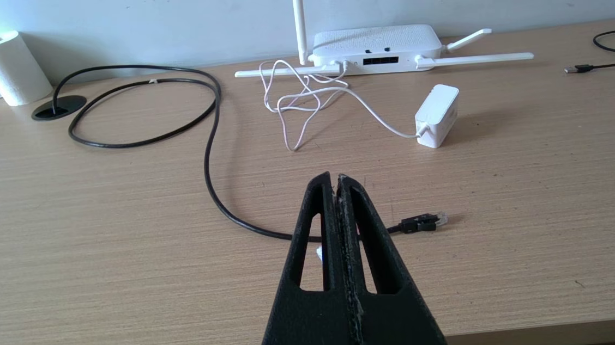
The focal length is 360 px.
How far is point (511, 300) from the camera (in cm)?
27.1
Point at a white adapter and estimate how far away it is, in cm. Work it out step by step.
Location: (438, 115)
Endpoints: (420, 144), (452, 86)
Size in pixels = sqrt((452 - 420)**2 + (144 - 86)**2) = 66 px
Physical size ~ 7.3 cm
Distance from the camera = focal length * physical size / size in pixels = 360 * 7.3 / 66 = 39.8 cm
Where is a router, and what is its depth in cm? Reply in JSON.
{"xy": [377, 48], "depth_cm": 56.4}
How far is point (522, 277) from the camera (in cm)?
28.4
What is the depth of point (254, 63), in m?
0.667
